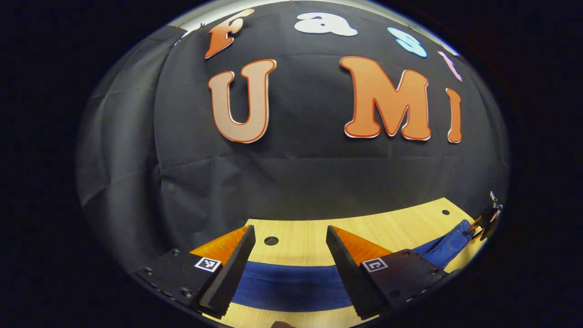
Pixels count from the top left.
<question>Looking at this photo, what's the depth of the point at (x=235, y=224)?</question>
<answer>Its depth is about 0.622 m.</answer>
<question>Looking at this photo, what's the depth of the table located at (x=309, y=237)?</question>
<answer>Its depth is about 0.506 m.</answer>
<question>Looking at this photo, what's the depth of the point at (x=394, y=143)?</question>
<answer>Its depth is about 0.410 m.</answer>
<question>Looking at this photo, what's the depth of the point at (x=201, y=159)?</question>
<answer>Its depth is about 0.517 m.</answer>
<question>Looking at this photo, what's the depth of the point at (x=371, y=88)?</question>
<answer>Its depth is about 0.342 m.</answer>
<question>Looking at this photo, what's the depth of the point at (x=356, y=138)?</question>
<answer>Its depth is about 0.433 m.</answer>
